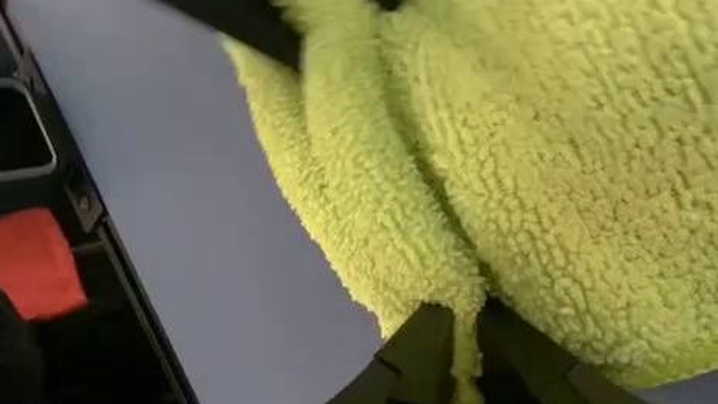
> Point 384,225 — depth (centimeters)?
Point 384,225 sits about 10.2 centimeters away.
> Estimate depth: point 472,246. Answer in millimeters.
95 millimeters or so.
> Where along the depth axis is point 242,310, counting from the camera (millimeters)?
156 millimeters, roughly.
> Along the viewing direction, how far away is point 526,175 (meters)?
Its depth is about 0.087 meters.
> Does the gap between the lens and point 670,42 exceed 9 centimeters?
no
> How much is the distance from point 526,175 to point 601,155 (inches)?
0.5 inches
